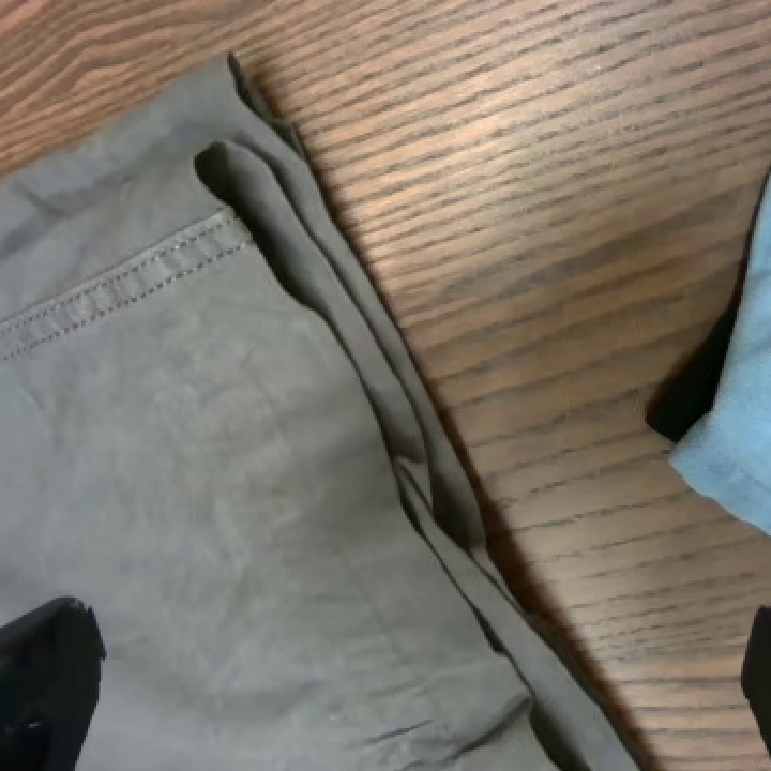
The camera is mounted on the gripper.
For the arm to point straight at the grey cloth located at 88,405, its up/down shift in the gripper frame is 25 mm down.
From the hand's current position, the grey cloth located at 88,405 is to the left.
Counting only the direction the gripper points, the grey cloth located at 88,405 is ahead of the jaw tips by 121 mm.
